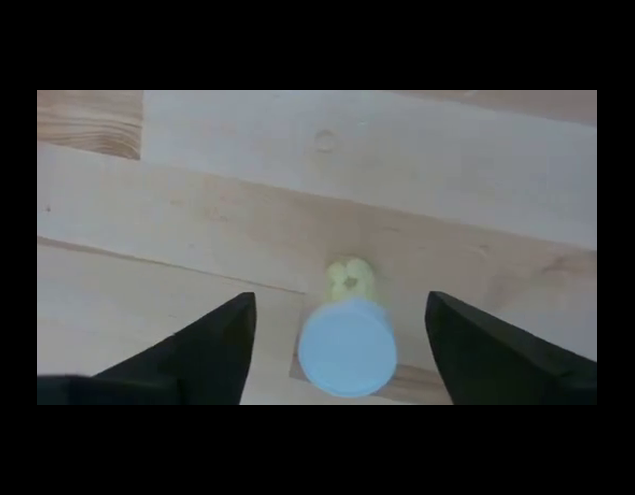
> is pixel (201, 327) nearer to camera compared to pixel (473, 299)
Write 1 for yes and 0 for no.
1
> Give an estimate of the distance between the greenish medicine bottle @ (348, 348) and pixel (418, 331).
7.6 centimeters
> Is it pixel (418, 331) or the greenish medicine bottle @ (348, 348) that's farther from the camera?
Pixel (418, 331)
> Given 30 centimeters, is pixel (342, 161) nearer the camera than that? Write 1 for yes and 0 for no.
1
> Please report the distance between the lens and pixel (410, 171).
14.2 centimeters
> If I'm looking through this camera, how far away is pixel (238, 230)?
15.3 centimeters
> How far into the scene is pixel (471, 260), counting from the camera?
15.0 centimeters
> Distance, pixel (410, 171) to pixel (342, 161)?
2.8 centimeters
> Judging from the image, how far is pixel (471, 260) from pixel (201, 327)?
11.7 centimeters
